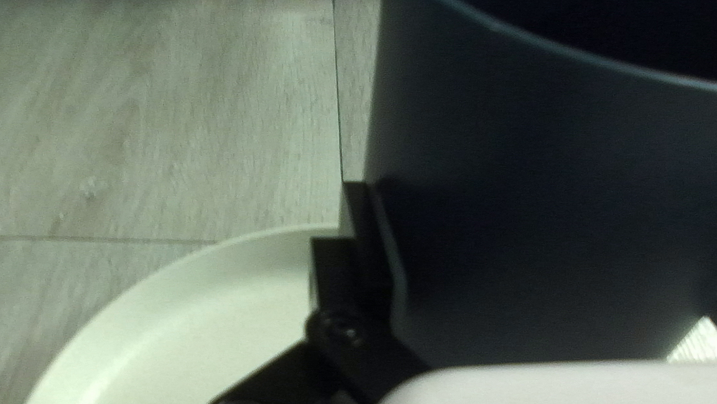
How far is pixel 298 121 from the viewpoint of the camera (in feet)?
1.412

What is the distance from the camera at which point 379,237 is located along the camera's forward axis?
126 mm

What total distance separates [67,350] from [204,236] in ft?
0.347

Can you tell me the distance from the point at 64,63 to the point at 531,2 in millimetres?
400

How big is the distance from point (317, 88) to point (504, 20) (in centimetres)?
30.7

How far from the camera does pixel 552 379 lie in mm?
82

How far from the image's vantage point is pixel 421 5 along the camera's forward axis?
10.8 cm

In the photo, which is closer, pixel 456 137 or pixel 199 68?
pixel 456 137

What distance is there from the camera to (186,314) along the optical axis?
0.297m

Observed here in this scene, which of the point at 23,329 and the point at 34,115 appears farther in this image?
the point at 34,115

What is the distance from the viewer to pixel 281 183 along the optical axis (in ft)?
1.252

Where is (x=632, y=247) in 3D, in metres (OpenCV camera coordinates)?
(0.040, 0.007, 0.106)

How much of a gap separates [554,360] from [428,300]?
0.025 metres

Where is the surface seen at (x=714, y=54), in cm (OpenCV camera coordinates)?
(7.3, -3.0, 15.0)

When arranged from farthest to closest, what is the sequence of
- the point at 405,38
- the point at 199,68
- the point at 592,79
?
the point at 199,68, the point at 405,38, the point at 592,79

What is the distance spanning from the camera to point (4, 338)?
28.5 centimetres

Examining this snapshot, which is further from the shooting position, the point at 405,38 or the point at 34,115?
the point at 34,115

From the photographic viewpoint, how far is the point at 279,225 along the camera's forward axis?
356mm

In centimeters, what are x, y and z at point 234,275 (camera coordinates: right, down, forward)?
(-5.9, 3.5, 31.1)

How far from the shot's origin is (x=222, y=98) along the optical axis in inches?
17.48

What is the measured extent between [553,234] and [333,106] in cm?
34.9

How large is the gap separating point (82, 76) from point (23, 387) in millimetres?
258

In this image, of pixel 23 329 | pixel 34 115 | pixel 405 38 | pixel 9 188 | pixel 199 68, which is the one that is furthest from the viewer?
pixel 199 68
